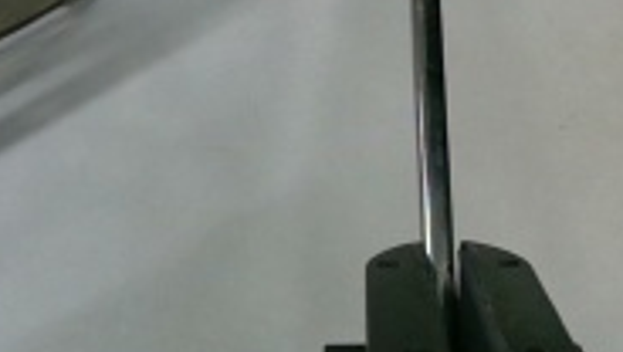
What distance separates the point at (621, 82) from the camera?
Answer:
7.5 inches.
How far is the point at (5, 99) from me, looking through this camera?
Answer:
7.2 inches.
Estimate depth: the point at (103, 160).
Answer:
7.0 inches.
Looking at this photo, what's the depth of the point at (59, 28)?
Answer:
7.5 inches.
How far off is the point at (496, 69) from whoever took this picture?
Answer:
7.5 inches.
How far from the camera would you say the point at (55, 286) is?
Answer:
6.5 inches.
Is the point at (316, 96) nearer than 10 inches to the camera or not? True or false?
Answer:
True.
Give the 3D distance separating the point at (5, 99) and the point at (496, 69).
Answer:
4.7 inches.
